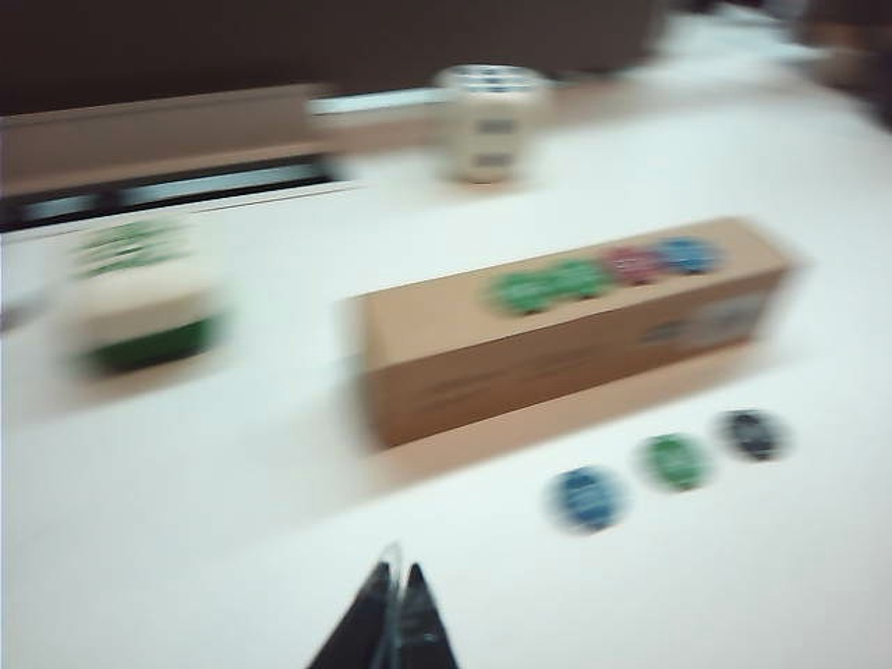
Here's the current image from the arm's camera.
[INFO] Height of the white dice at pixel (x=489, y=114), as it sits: 8.0cm
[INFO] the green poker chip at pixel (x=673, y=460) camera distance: 37.7cm
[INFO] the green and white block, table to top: 6.2cm
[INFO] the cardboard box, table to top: 6.8cm
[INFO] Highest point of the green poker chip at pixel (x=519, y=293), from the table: 7.0cm
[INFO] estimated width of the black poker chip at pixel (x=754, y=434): 3.3cm
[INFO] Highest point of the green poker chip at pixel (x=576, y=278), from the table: 7.0cm
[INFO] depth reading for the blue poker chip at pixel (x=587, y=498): 35.6cm
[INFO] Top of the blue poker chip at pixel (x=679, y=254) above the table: 7.0cm
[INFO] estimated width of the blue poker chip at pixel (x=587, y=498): 3.6cm
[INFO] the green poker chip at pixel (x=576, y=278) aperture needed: 3.8cm
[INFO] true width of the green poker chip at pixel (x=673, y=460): 3.5cm
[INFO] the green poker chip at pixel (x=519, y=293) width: 3.3cm
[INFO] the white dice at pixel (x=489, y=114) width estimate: 9.5cm
